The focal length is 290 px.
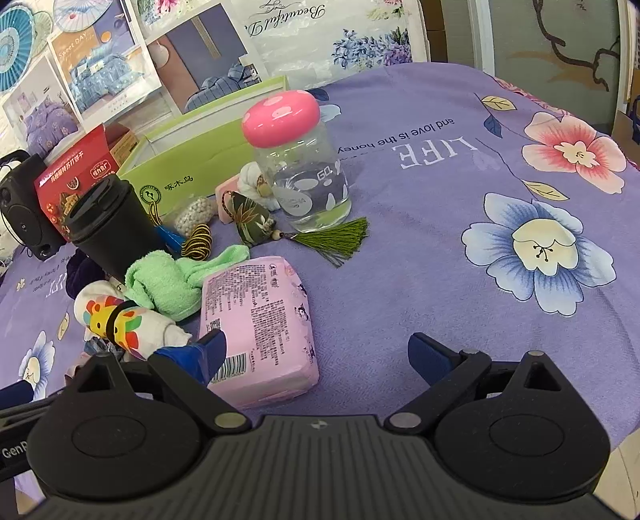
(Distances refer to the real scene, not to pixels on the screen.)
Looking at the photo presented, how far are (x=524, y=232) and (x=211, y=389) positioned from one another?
0.261 m

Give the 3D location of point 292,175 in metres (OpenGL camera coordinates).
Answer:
(-0.022, 0.070, -0.236)

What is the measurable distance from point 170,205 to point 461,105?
0.462 m

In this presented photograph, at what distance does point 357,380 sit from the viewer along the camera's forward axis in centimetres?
17.3

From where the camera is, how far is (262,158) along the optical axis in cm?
23.1

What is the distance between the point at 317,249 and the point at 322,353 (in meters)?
0.103

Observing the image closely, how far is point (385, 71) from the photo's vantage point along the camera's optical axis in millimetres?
474

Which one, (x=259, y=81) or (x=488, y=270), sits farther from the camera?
(x=259, y=81)

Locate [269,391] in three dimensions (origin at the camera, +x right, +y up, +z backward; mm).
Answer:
(-29, -75, -159)

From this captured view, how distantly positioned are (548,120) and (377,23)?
1.160 feet

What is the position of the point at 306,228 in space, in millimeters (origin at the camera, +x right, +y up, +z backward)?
(-12, 31, -282)

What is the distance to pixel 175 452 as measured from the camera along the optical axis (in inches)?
1.68

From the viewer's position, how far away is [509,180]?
10.31 inches

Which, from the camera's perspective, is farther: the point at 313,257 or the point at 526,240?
the point at 313,257

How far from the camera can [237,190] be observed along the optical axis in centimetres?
31.7

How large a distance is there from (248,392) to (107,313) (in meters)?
0.145

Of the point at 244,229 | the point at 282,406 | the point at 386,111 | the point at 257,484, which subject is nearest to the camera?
the point at 257,484

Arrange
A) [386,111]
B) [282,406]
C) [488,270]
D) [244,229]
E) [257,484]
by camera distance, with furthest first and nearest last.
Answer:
[386,111] > [244,229] > [488,270] > [282,406] > [257,484]

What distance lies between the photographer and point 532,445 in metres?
0.039

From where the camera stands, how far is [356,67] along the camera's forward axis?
48.0cm

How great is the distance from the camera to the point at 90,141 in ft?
1.260

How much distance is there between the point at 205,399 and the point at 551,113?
480 mm

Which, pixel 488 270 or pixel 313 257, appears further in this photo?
pixel 313 257
